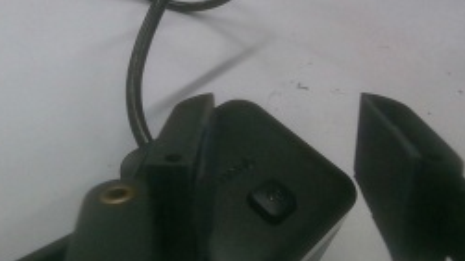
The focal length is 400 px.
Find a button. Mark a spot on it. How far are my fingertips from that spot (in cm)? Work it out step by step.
Where the fingertips would meet: pixel (282, 128), depth ≈ 11.4 cm
Button: pixel (271, 198), depth ≈ 12.3 cm
Forward = object depth − fingertip depth = 12.3 − 11.4 = 0.9 cm
Right of the fingertips ≈ -0.3 cm
Down from the fingertips ≈ 2.2 cm
Distance = √(forward² + right² + down²) = √(0.9² + (-0.3)² + 2.2²) = 2.4 cm
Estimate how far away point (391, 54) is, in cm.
31.5
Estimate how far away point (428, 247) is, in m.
0.078
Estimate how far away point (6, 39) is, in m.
0.243
